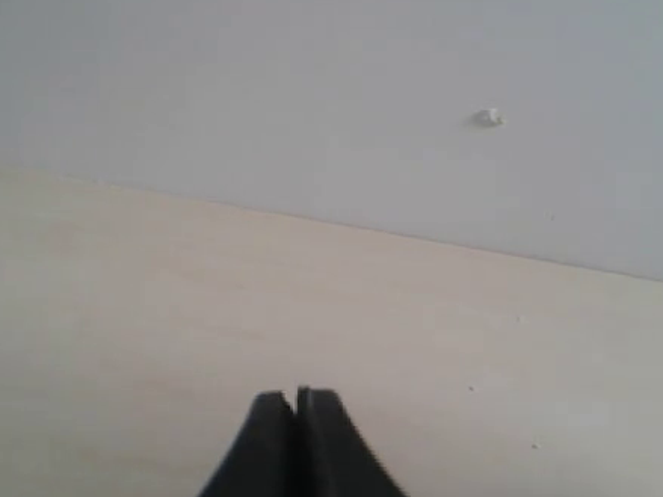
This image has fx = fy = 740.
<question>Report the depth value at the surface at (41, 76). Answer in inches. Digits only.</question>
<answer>24.6</answer>
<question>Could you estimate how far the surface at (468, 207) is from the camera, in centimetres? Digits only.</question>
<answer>68.7</answer>
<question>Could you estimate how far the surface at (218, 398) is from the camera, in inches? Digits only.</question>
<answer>17.7</answer>
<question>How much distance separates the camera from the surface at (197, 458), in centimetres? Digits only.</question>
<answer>40.3</answer>
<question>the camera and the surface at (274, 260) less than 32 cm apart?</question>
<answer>nope</answer>
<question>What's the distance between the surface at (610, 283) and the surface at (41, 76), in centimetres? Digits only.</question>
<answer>53.8</answer>
